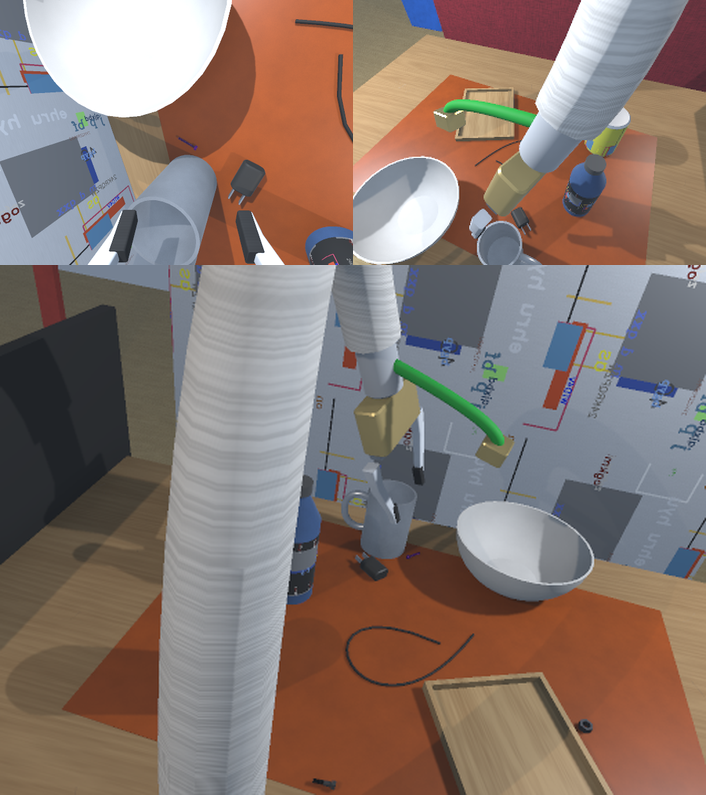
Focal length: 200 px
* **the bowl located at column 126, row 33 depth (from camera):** 22.1 centimetres.
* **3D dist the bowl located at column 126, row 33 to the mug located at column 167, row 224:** 21.4 centimetres.
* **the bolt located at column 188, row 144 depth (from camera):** 22.9 centimetres.
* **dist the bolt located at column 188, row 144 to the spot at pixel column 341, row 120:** 15.1 centimetres.
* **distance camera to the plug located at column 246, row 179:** 20.3 centimetres.
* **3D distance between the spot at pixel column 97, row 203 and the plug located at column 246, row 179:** 41.3 centimetres.
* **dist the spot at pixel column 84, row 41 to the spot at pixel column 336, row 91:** 25.9 centimetres.
